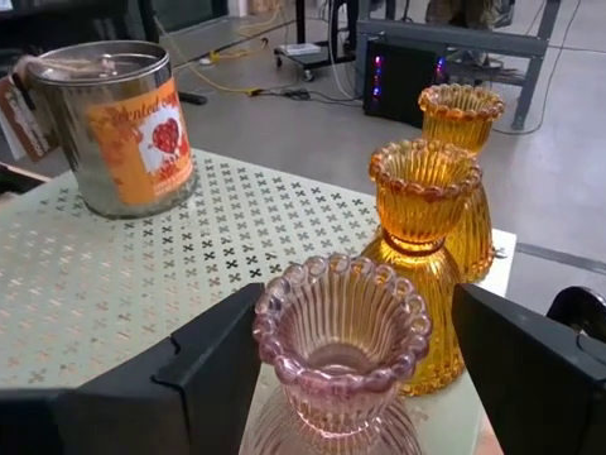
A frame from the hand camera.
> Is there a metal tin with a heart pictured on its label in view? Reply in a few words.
Yes, there is.
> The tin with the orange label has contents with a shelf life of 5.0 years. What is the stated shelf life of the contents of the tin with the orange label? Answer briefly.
5.0 years
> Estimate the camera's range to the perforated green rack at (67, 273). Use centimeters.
23.4 cm
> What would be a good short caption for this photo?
Ribbed glass holders on a patterned table
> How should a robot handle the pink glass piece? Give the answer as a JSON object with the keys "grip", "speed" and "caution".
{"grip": "gentle but secure", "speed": "slow", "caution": "glass can chip or break, so avoid knocking it against its neighbours"}
